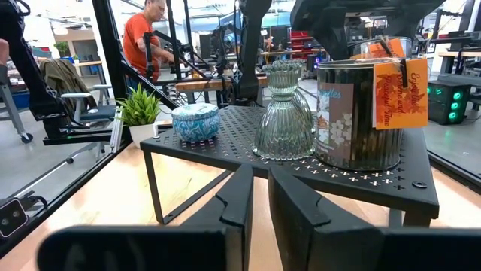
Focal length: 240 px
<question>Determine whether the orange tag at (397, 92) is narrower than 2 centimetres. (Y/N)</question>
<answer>N.</answer>
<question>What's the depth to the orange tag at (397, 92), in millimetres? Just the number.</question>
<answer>180</answer>
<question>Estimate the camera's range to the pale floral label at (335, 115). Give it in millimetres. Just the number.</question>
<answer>206</answer>
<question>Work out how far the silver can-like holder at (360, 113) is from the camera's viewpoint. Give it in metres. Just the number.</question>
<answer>0.195</answer>
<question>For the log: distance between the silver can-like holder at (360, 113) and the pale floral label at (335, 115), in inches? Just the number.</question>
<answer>0.8</answer>
